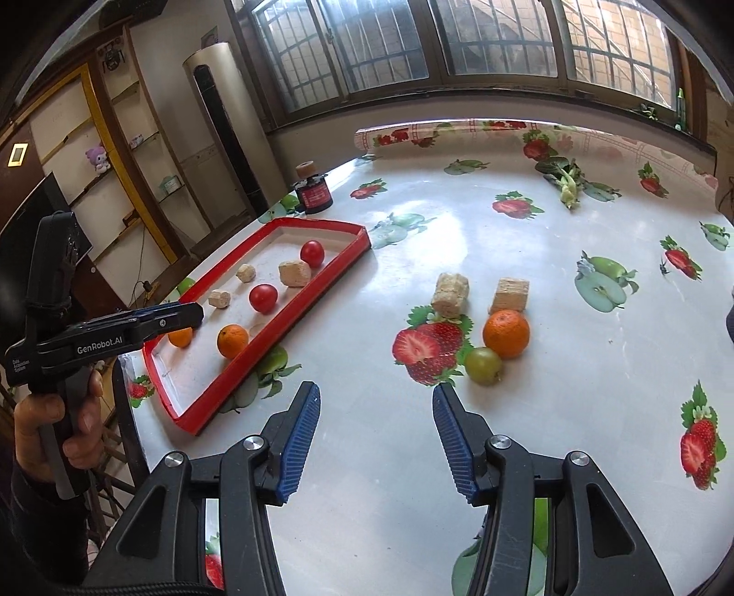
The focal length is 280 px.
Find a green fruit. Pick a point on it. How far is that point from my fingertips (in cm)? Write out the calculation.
Where the fingertips would meet: at (376, 393), depth ≈ 12.9 cm
Green fruit: at (483, 365), depth ≈ 18.0 cm
Forward = object depth - fingertip depth = 18.0 - 12.9 = 5.1 cm
Right of the fingertips ≈ 7.3 cm
Down from the fingertips ≈ -0.3 cm
Distance = √(forward² + right² + down²) = √(5.1² + 7.3² + (-0.3)²) = 8.9 cm
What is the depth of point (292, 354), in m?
0.26
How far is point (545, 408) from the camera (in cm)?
16.4
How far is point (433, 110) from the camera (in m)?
1.11
